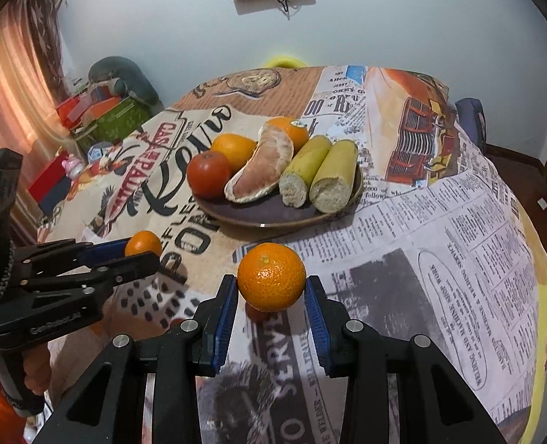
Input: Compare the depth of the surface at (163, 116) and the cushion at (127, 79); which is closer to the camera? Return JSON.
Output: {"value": "surface at (163, 116)"}
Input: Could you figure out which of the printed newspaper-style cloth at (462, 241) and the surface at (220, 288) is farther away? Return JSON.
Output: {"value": "printed newspaper-style cloth at (462, 241)"}
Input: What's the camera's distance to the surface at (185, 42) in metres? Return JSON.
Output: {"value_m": 0.98}
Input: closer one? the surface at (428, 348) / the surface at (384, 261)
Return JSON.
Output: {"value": "surface at (428, 348)"}
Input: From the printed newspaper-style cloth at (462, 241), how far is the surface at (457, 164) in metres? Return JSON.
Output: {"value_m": 0.14}
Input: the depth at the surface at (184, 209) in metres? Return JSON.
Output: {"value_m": 0.27}
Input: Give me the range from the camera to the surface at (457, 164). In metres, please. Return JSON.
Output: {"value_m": 0.23}
